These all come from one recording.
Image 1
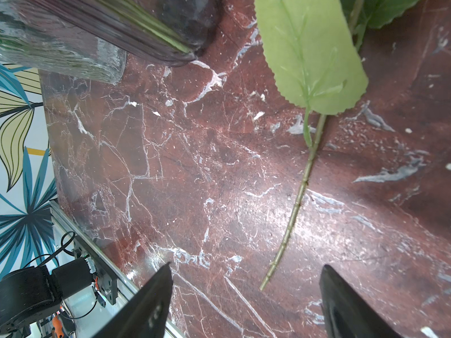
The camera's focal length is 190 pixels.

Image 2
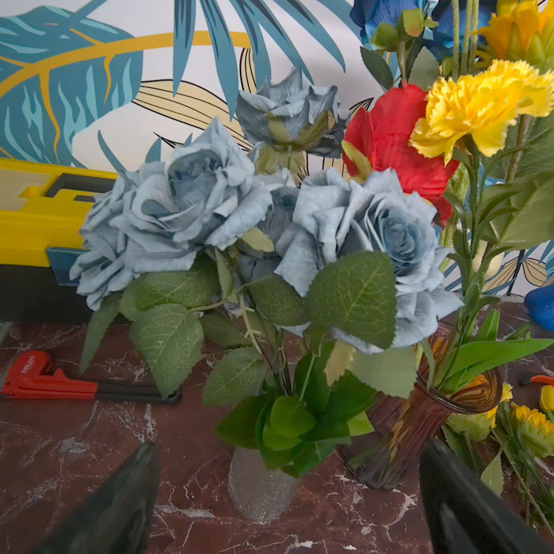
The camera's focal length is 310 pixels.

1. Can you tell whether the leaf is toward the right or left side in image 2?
left
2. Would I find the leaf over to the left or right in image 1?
right
